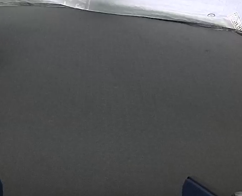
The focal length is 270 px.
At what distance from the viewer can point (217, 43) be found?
2.931 ft

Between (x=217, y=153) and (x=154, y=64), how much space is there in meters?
0.292

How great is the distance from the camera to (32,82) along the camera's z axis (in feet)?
1.826

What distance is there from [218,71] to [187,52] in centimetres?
11.2

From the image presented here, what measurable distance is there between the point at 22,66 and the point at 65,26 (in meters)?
0.243

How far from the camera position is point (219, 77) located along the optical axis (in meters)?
0.718

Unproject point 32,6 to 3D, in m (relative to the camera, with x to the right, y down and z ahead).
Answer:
(-0.295, -0.316, 0.861)

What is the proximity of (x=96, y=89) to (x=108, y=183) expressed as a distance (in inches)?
9.07

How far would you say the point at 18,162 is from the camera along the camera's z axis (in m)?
0.401

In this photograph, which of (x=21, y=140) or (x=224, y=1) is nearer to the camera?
(x=21, y=140)

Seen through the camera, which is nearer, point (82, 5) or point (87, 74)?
point (87, 74)

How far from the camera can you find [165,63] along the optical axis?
71.0 cm

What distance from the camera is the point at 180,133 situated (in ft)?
1.706

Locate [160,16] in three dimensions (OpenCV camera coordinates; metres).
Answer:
(0.145, -0.289, 0.939)

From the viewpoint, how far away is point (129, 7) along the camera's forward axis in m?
0.903

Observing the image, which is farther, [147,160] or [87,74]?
[87,74]

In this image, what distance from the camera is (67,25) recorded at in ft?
2.587

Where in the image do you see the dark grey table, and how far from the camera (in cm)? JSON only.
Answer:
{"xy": [93, 97], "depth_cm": 55.5}
